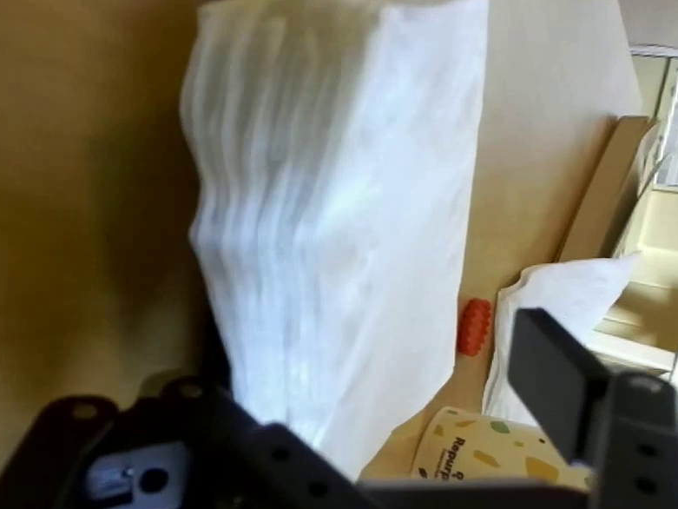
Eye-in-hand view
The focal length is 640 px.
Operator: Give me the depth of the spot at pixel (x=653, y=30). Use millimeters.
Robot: 1359 mm.
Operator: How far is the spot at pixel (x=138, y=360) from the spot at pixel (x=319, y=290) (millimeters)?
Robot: 46 mm.
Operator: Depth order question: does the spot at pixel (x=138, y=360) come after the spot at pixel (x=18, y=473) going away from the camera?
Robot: Yes.
